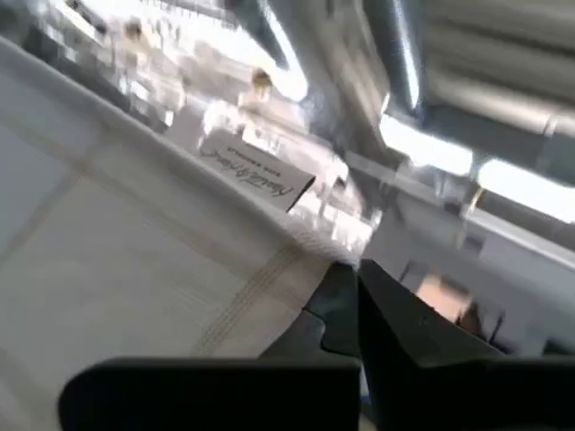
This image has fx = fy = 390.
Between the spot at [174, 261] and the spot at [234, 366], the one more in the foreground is the spot at [234, 366].
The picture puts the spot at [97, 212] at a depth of 17.0 cm.
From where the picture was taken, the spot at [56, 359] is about 15.6 cm away.
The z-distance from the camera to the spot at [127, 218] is 16.7 cm.
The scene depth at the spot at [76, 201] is 17.3 cm.
